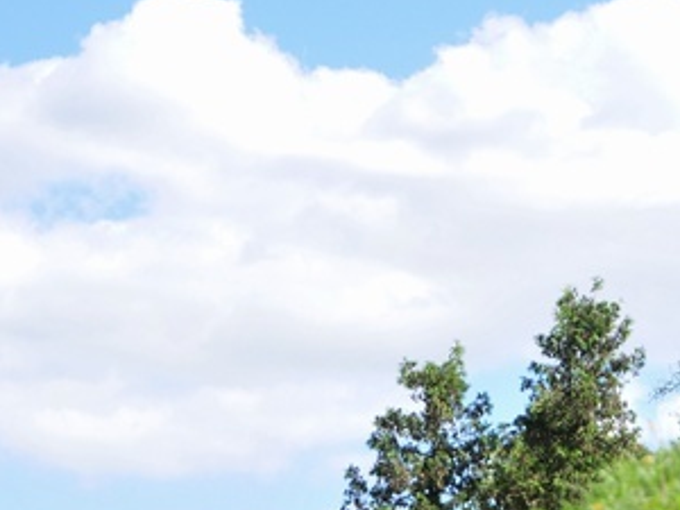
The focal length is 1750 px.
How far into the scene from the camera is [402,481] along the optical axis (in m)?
48.1

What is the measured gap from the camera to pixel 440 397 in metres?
49.0

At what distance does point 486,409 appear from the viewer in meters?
49.1

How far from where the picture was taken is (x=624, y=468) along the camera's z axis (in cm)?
835

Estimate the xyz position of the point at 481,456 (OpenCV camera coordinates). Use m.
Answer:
(3.95, 5.63, 48.84)

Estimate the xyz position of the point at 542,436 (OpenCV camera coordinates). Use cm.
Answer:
(565, 505, 4863)

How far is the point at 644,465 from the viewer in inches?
323

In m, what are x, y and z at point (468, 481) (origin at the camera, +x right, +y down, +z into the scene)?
(3.56, 6.29, 48.63)

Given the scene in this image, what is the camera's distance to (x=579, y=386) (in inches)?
1899

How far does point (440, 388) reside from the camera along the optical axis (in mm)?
49025

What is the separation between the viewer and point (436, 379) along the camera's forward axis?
49187 mm

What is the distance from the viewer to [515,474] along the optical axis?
155 feet
